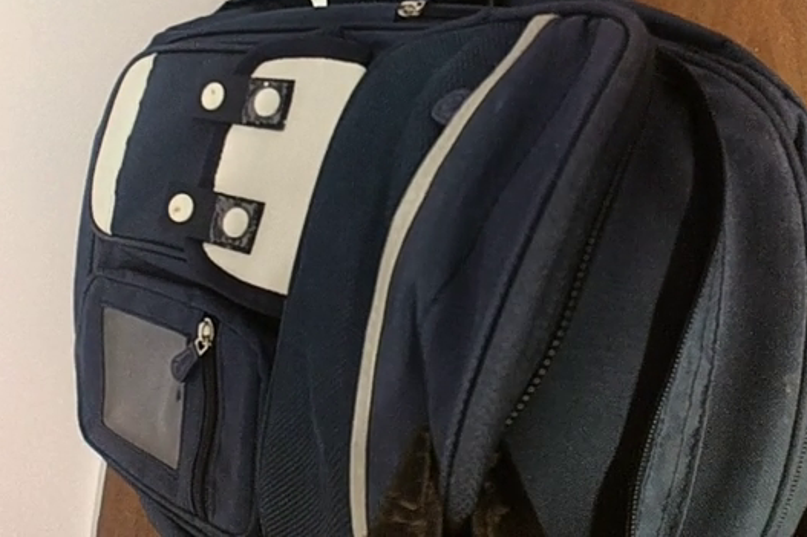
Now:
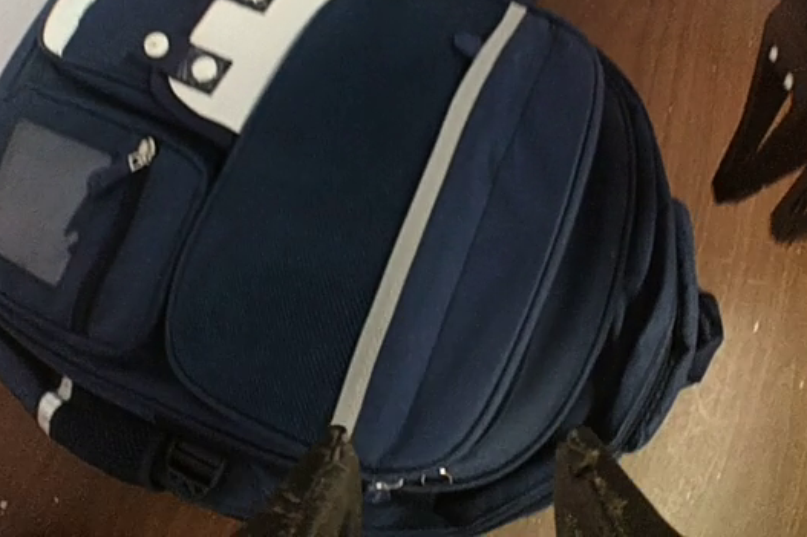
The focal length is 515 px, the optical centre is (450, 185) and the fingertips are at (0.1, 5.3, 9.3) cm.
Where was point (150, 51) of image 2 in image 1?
[177, 218]
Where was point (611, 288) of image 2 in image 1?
[795, 429]
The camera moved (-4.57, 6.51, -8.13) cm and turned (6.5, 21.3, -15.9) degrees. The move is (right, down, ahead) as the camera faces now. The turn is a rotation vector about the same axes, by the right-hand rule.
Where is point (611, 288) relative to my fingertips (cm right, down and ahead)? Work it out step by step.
In image 1: (795, 429)
Lens distortion: too large to triangulate
Estimated depth ≈ 22.5 cm
Right of the camera ≈ 7.4 cm
Down from the camera ≈ 4.7 cm
Offset = (right, down, depth) - fingertips = (7.4, 4.7, 22.5) - (0.1, 5.3, 9.3) = (7.3, -0.6, 13.2) cm
Between the fingers? no
